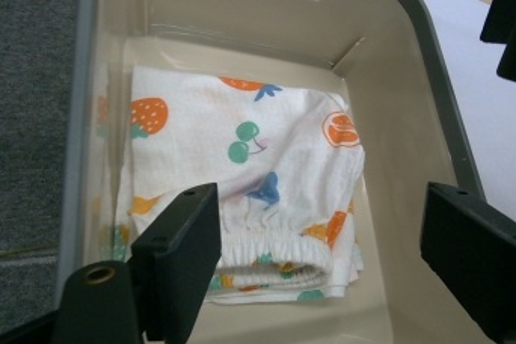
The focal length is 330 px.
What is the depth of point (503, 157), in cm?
35.9
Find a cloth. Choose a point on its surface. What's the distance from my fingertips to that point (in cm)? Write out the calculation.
Where the fingertips would meet: pixel (325, 199), depth: about 11.2 cm
Cloth: pixel (258, 138), depth: about 21.6 cm
Ahead = object depth - fingertip depth = 21.6 - 11.2 = 10.4 cm
Right of the fingertips: about -3.4 cm
Down from the fingertips: about -3.5 cm
Distance = sqrt(ahead^2 + right^2 + down^2) = sqrt(10.4^2 + (-3.4)^2 + (-3.5)^2) = 11.5 cm
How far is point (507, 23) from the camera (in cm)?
17.0
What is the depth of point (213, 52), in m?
0.235
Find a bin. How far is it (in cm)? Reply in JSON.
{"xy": [352, 49], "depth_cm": 25.8}
